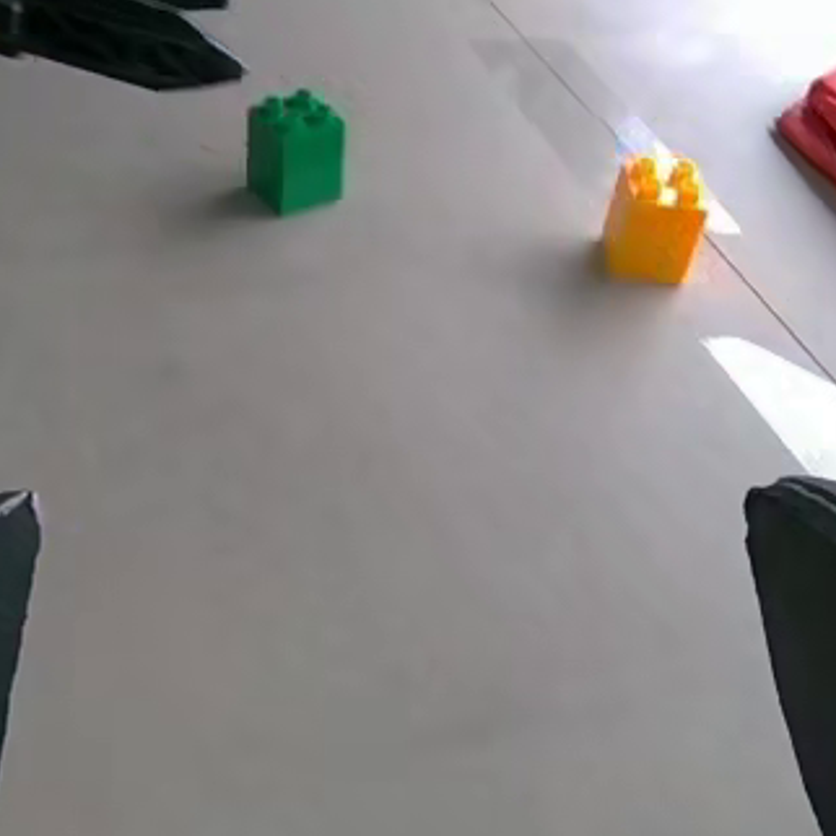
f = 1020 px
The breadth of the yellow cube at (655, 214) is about 0.037m.
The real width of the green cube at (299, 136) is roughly 0.041m.
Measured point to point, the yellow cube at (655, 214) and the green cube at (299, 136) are 0.144m apart.
